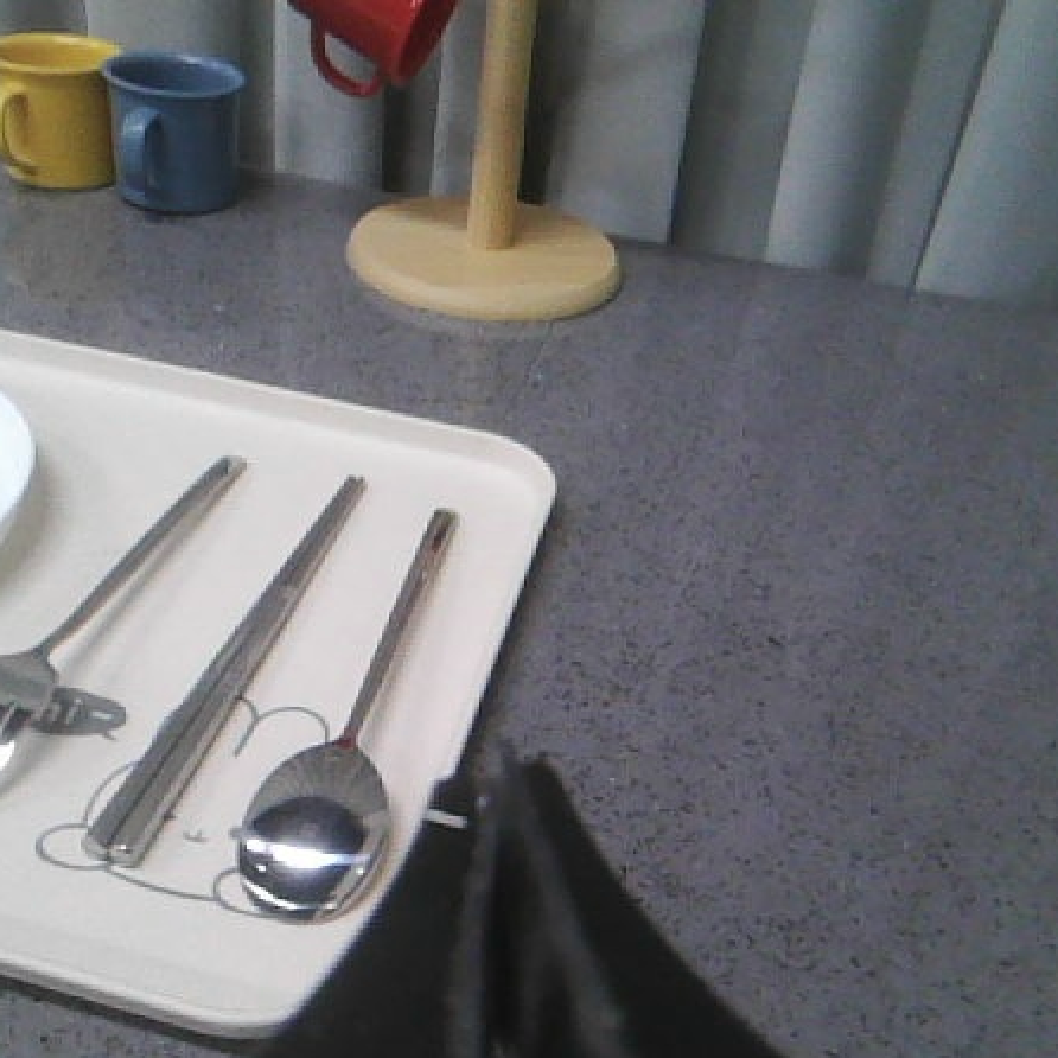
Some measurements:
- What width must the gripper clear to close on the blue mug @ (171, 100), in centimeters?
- 6.6 centimeters
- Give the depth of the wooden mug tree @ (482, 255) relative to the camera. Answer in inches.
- 24.4 inches
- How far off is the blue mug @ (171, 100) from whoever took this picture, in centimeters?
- 61.6 centimeters
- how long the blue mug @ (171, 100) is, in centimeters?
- 9.4 centimeters
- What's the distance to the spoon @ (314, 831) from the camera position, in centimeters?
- 29.9 centimeters
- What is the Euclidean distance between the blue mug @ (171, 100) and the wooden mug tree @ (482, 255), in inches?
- 7.1 inches
